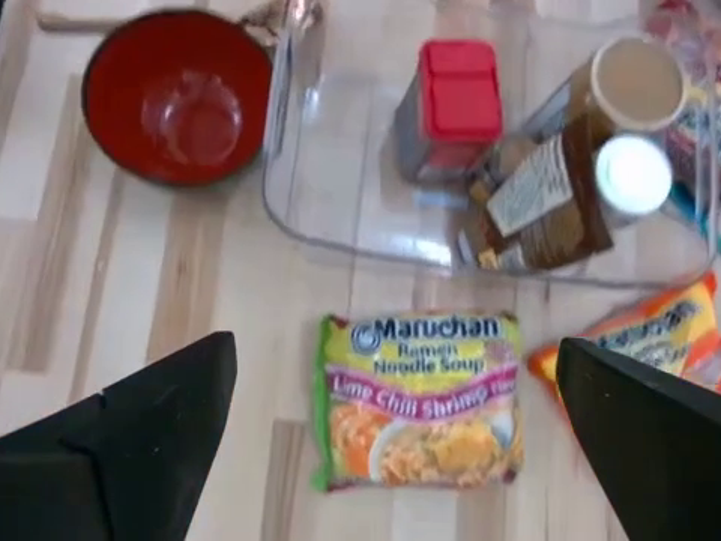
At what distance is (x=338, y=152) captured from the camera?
0.37 m

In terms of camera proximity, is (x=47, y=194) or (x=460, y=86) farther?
(x=47, y=194)

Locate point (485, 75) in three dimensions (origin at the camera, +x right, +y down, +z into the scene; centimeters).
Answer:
(7.6, -11.8, 29.5)

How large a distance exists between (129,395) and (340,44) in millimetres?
365

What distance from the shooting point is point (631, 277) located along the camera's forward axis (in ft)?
1.25

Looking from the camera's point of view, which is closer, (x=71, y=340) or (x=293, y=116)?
(x=71, y=340)

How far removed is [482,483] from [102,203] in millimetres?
315

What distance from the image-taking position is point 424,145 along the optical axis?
30.5cm

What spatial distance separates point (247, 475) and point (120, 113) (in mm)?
246

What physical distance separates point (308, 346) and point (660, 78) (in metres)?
0.27

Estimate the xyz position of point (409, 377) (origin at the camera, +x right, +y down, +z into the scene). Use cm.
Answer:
(3.1, 6.8, 30.8)

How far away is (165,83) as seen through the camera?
1.040 ft

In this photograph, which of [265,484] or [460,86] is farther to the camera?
[265,484]

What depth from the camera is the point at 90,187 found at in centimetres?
33.9

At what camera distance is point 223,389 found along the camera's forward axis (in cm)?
9.7

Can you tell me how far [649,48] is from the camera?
0.28m

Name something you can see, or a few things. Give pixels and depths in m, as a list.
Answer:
- green Maruchan ramen packet (424, 398): 0.305 m
- red-lidded container (458, 93): 0.291 m

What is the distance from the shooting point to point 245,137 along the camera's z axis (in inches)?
12.66
